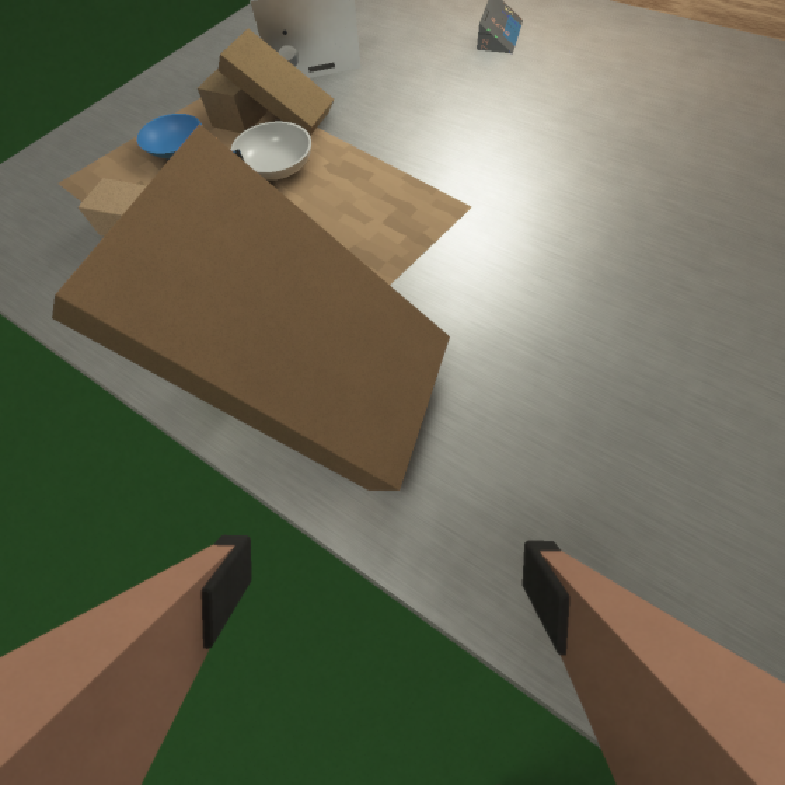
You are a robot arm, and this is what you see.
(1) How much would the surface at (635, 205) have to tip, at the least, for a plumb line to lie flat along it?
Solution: 90 deg
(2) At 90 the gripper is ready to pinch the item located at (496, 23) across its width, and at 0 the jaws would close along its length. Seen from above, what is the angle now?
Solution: 75 deg
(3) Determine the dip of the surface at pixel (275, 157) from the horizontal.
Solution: 1 deg
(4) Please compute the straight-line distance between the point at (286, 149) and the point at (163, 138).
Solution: 6.9 in
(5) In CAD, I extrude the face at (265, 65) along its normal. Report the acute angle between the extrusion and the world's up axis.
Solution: 31 deg
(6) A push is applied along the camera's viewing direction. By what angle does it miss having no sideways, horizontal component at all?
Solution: 28 deg
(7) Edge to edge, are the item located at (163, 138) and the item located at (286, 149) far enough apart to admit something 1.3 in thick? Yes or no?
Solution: Yes
